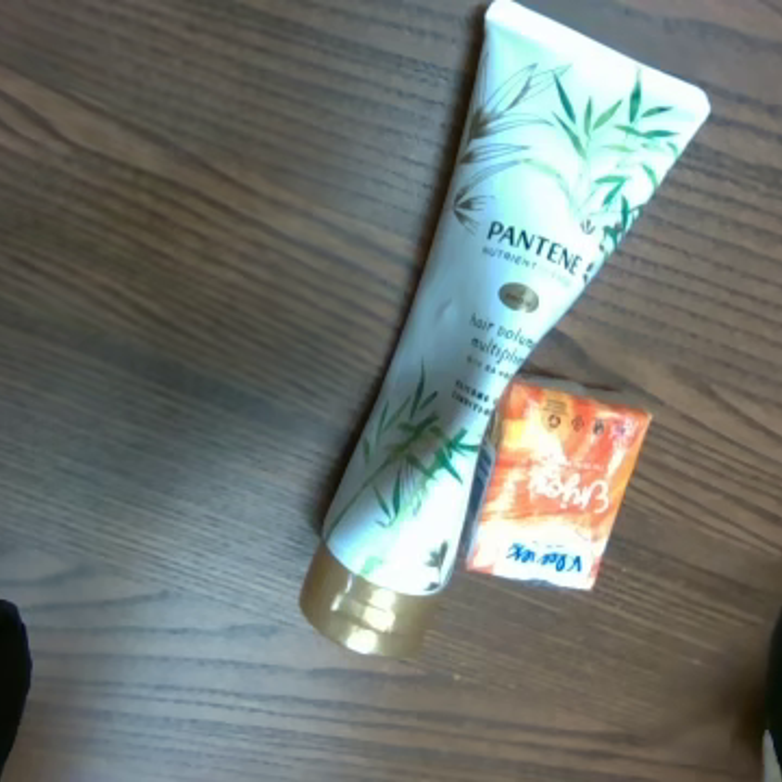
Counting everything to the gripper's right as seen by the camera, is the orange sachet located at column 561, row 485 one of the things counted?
yes
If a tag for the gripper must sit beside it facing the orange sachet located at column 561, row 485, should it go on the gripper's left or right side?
right
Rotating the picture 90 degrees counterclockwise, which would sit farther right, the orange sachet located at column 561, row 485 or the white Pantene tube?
the orange sachet
